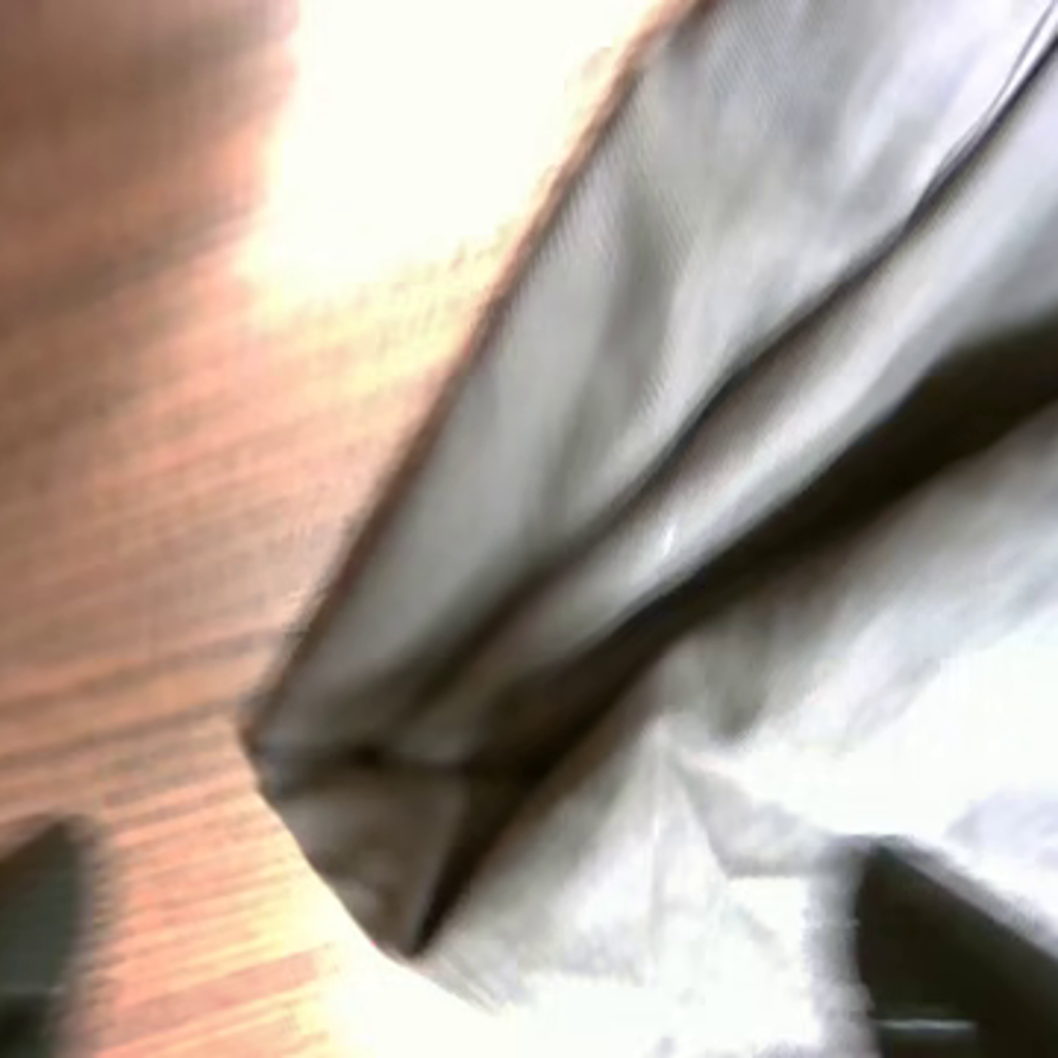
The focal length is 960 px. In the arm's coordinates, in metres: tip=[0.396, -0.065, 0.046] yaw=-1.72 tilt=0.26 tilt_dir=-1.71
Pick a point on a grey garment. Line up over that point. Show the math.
Grey garment: pixel (891, 533)
Spot straight below the gripper: (371, 598)
Offset right in the image ≈ 0.088 m
Offset up in the image ≈ 0.002 m
Image right, in the arm's axes = (cos(yaw), sin(yaw)) = (cos(-1.72), sin(-1.72)) = (-0.149, -0.989)
Image up, in the arm's axes = (-sin(yaw), cos(yaw)) = (0.989, -0.149)
Move = offset right × image right + offset up × image up = 0.088 × (-0.149, -0.989) + 0.002 × (0.989, -0.149) = (-0.011, -0.087) m
Target = tip + move = (0.396, -0.065) + (-0.011, -0.087) = (0.385, -0.152) m
Length of the move = √((-0.011)² + (-0.087)²) = 0.088 m
Lined up to begin with (within 0.02 m)? 0.088 ≥ 0.02, so no
